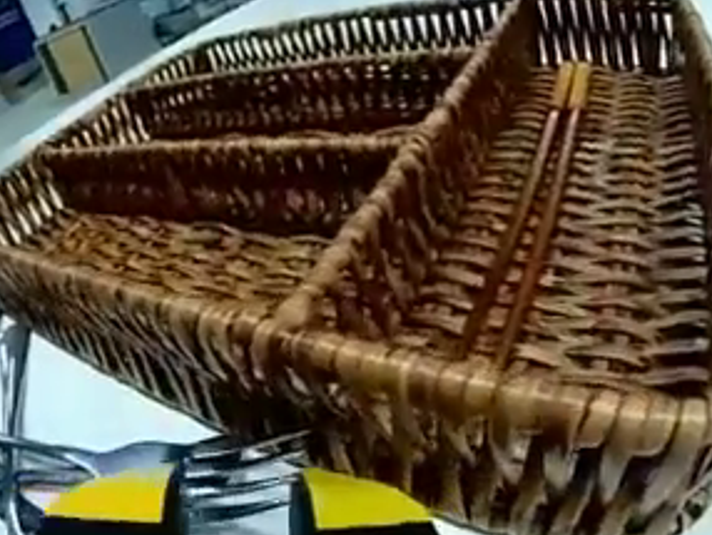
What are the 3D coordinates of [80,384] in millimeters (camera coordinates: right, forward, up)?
(-101, 175, -45)

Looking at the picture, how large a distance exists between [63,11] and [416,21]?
564.0cm

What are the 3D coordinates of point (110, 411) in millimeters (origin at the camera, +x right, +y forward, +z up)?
(-81, 160, -50)

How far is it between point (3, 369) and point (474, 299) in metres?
0.195

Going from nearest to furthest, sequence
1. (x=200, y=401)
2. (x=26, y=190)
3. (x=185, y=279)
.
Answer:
1. (x=200, y=401)
2. (x=185, y=279)
3. (x=26, y=190)

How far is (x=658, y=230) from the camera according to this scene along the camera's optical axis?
15.9cm

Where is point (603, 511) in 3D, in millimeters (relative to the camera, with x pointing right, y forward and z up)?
(48, 83, -44)

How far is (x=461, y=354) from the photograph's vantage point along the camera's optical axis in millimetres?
143

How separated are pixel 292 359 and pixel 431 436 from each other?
0.030 metres

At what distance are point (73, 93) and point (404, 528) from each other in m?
5.362

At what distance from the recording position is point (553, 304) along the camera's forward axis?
0.149 meters

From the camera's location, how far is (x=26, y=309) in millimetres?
193

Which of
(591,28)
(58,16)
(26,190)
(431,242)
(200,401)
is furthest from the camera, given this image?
(58,16)

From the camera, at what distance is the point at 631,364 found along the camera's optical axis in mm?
125

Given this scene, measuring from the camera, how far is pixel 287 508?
12.1cm

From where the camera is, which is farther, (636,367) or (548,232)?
(548,232)

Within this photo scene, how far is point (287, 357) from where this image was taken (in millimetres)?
98

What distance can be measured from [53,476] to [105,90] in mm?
593

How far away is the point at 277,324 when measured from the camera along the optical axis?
0.332ft

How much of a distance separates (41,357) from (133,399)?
2.60 inches

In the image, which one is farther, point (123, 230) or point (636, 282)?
point (123, 230)

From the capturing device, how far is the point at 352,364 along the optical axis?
0.090 m

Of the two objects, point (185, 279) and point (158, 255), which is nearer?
point (185, 279)
